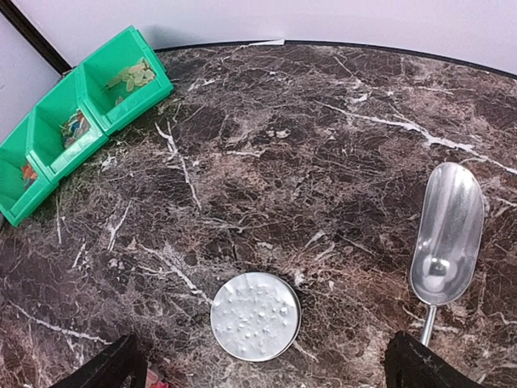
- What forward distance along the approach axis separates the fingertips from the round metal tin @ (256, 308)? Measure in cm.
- 12.4 cm more.
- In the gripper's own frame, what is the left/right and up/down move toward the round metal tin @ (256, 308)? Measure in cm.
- To line the gripper up with the round metal tin @ (256, 308) in its own frame, it should move 0.8 cm to the left and 10.4 cm down.
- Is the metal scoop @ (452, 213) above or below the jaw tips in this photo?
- The metal scoop @ (452, 213) appears above the jaw tips in the photo.
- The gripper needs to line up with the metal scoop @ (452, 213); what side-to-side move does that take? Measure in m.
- For the metal scoop @ (452, 213): 0.147 m to the right.
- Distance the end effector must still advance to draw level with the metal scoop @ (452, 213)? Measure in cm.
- 11.2 cm.
